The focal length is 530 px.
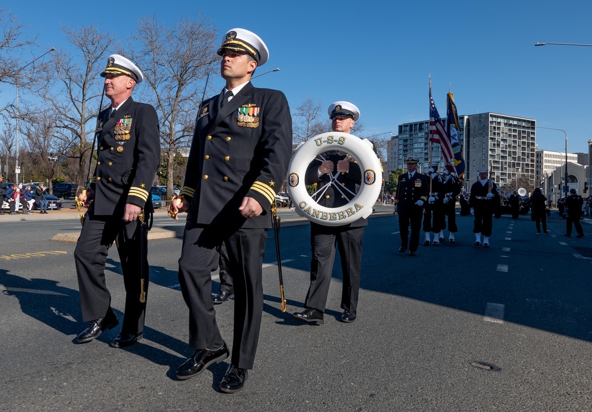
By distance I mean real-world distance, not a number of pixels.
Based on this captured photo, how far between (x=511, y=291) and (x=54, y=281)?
5430 mm

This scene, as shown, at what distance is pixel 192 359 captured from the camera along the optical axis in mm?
3104

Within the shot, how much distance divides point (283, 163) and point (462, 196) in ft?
55.2

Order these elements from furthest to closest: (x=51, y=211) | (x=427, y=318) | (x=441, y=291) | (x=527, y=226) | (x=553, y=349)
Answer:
1. (x=51, y=211)
2. (x=527, y=226)
3. (x=441, y=291)
4. (x=427, y=318)
5. (x=553, y=349)

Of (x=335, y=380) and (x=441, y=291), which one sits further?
(x=441, y=291)

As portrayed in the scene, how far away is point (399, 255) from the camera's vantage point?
9.73m

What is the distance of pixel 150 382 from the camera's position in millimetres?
3037

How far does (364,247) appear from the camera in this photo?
11102mm

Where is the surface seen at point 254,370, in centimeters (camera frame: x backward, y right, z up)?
(-332, -26, -103)

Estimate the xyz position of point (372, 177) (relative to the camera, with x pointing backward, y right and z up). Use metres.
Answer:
(-4.45, 0.64, 0.24)

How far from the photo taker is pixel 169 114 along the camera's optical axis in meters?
34.1

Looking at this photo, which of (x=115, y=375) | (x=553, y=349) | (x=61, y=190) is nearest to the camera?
(x=115, y=375)

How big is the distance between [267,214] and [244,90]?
29.6 inches

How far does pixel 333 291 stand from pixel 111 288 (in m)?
2.52

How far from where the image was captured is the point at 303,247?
10844 millimetres

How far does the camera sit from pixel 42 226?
55.3ft

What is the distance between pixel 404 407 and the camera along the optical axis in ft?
9.18

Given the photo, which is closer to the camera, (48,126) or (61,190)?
(48,126)

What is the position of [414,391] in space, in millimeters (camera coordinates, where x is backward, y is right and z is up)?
(-3033, 677, -1061)

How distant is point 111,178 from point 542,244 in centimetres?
1247

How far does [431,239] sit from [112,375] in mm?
10178

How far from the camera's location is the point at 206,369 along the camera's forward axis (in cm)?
329

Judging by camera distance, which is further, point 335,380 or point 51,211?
point 51,211
